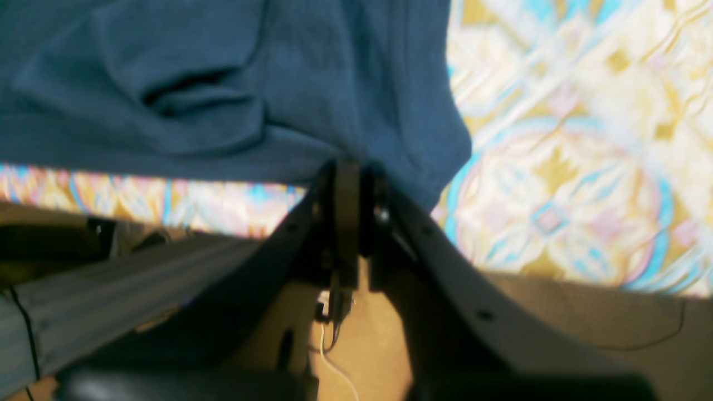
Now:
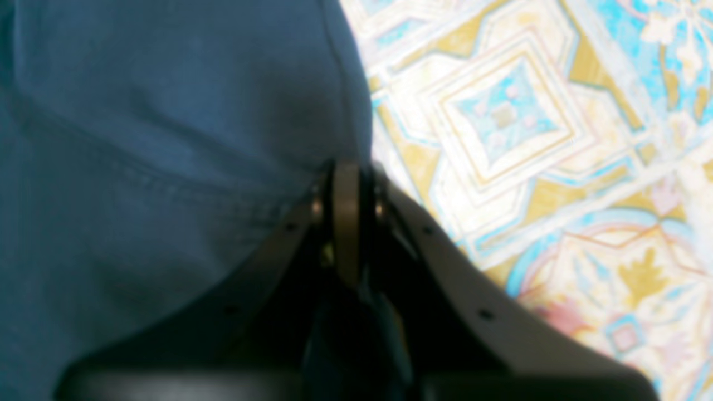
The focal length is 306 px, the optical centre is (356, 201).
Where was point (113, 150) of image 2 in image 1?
out of view
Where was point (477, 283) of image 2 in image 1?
on the gripper
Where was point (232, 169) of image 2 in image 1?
out of view
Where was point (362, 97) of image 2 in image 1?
out of view
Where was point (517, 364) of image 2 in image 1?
on the gripper
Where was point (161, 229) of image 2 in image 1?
out of view
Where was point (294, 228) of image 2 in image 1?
on the gripper
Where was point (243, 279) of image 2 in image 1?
on the gripper
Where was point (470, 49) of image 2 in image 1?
out of view
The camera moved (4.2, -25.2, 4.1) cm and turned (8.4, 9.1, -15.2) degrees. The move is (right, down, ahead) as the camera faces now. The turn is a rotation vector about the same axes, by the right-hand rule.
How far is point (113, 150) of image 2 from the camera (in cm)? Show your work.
Match in image 1: out of view, so can't triangulate
Depth by eye ≈ 12.7 cm
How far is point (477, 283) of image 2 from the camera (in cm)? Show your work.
Match in image 1: it moves with the camera, so can't triangulate
Depth by eye ≈ 6.6 cm
